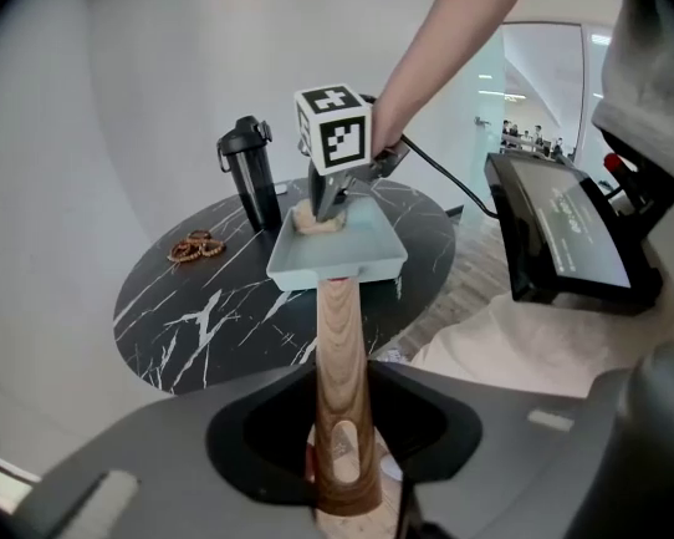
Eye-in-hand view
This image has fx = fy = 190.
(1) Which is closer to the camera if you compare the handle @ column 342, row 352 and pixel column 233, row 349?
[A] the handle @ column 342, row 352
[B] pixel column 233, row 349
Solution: A
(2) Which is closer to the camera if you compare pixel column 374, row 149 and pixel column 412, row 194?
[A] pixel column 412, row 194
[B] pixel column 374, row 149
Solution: B
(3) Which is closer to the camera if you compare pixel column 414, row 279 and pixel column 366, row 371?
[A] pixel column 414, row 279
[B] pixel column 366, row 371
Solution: B
